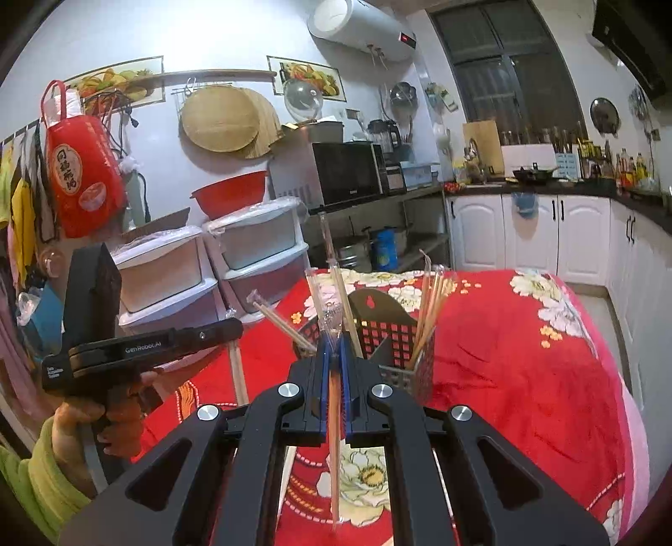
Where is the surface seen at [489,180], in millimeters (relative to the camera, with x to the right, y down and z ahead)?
(1274, -783, 1734)

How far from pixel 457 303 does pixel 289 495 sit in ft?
1.578

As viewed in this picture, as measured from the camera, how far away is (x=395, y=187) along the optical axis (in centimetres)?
127.8

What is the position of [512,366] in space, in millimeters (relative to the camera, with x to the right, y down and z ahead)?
(269, 135, 302)

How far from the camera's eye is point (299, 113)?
120.7 cm

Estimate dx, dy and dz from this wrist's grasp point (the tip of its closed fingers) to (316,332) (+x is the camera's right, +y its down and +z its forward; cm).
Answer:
(-2.7, 4.5, 24.3)

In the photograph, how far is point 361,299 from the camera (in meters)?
0.338

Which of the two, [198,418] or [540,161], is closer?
[198,418]

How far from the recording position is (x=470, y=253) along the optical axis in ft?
5.603

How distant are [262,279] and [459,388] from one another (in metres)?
0.701

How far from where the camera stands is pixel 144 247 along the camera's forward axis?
56.7 cm

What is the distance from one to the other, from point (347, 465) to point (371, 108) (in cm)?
205.8

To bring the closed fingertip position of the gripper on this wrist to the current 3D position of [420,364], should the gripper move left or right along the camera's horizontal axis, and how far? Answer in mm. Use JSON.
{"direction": "right", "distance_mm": 90}

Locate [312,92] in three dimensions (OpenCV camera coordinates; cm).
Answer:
(-11.7, -102.2, 116.9)

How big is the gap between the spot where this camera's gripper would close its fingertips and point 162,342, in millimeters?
118

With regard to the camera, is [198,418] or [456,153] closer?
[198,418]

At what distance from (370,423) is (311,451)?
0.901 ft

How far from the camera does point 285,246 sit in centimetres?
91.0

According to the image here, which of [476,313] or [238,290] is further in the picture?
[238,290]

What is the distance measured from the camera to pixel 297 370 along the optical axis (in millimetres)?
93

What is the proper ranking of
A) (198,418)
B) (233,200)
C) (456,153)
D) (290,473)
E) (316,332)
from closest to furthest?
(198,418) → (290,473) → (316,332) → (233,200) → (456,153)

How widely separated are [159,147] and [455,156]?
7.229 feet

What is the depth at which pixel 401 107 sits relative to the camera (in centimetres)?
175.2

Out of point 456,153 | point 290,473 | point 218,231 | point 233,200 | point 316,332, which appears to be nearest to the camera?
point 290,473

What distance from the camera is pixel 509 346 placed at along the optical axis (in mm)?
345

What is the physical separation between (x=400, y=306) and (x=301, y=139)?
0.870 metres

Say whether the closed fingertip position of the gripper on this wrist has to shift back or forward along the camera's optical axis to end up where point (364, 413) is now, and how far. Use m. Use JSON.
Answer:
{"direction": "back", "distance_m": 0.058}
